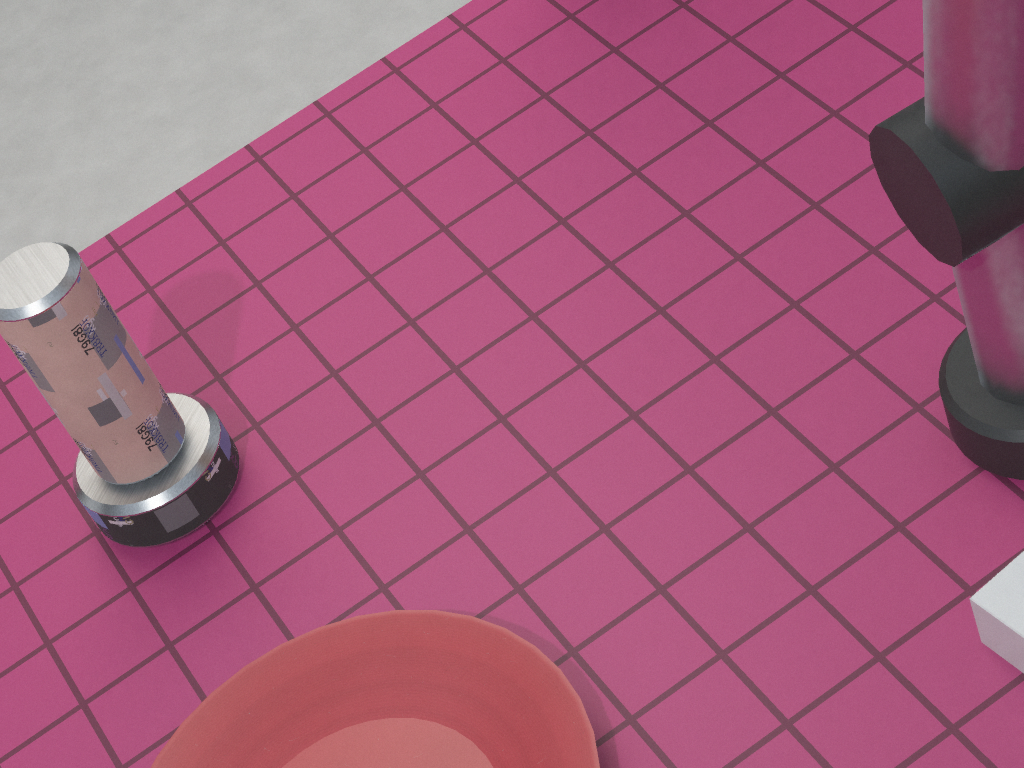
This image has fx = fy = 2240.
* **depth reading for the can seen at x=86, y=364:** 110.2 cm
* **sensor-to-point x=132, y=525 distance:** 116.4 cm
* **point x=167, y=515 depth beyond point x=616, y=747:** 15.8 cm
* **point x=565, y=503 z-depth:** 111.1 cm
